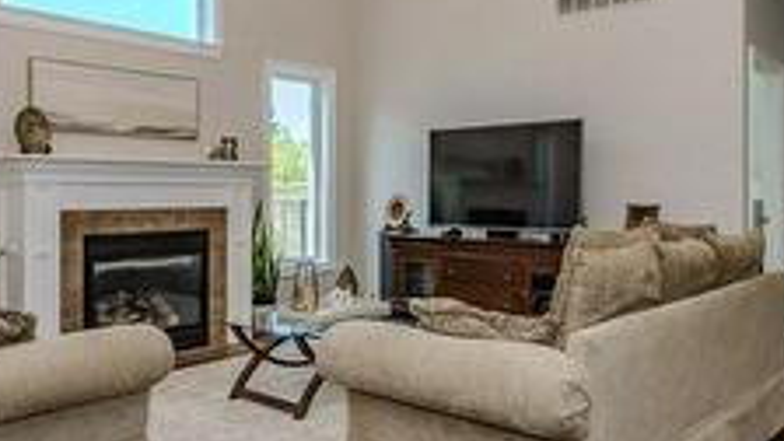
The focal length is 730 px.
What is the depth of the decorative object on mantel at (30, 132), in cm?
459.0
